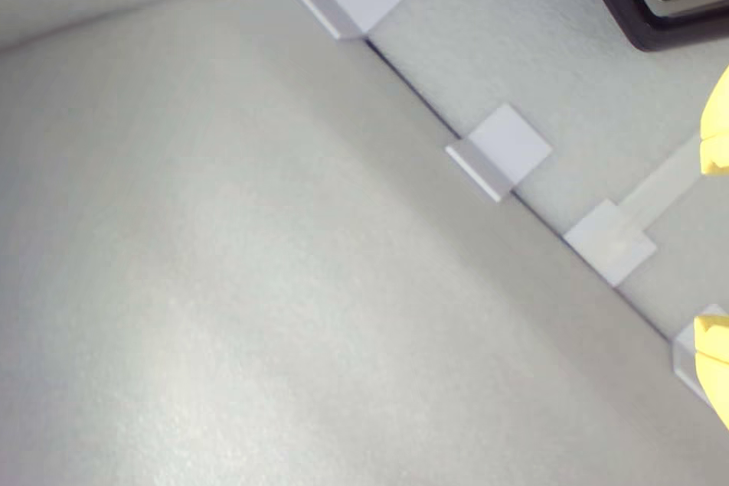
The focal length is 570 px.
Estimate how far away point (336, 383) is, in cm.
40.2
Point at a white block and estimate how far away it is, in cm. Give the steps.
Position in the image: (505, 149)
Edge pixels: (478, 127), (525, 176)
Apparent size = √((525 - 478)² + (176 - 127)²) = 68 px
Physical size ≈ 7.6 cm
Depth = focal length × physical size / apparent size = 570 × 7.6 / 68 = 63.7 cm
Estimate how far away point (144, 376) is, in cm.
35.3
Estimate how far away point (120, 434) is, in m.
0.331
